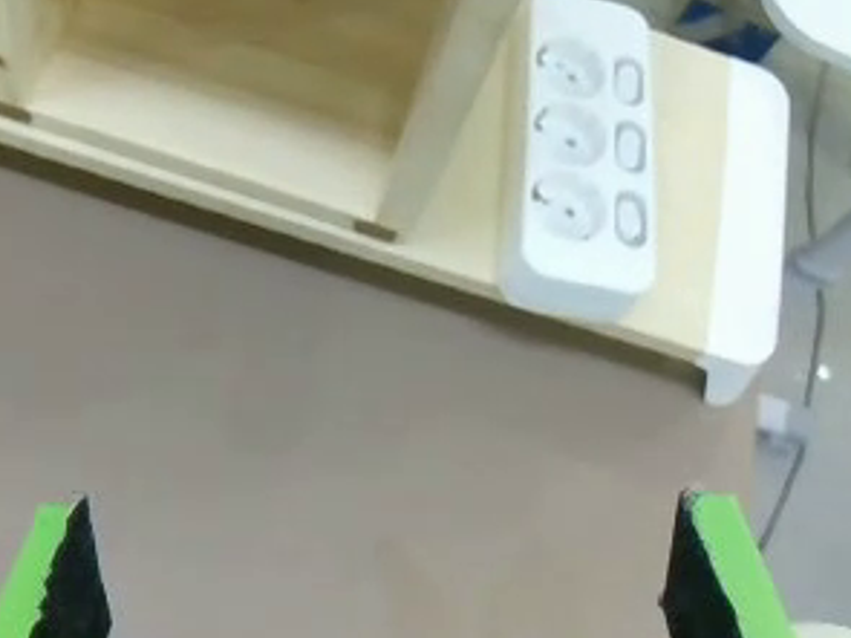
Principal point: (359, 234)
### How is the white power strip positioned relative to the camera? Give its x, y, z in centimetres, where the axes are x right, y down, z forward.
12.7, -3.9, 51.5

